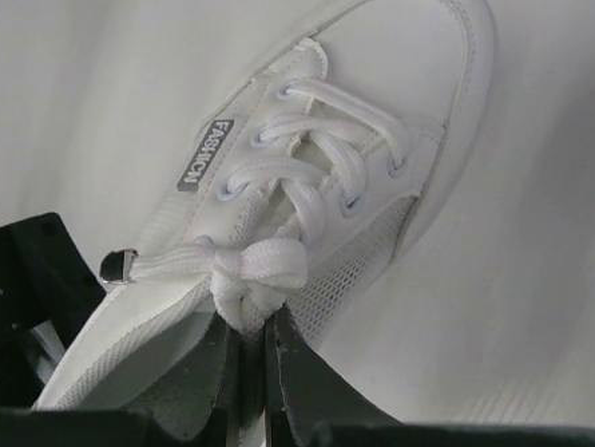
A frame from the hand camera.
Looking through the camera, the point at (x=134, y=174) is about 18.3 in away.
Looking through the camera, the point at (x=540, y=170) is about 10.6 in away.
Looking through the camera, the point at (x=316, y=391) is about 3.2 in away.
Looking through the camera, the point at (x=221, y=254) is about 4.8 in away.
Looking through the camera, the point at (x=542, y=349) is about 10.2 in away.
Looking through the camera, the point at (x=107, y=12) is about 20.3 in away.
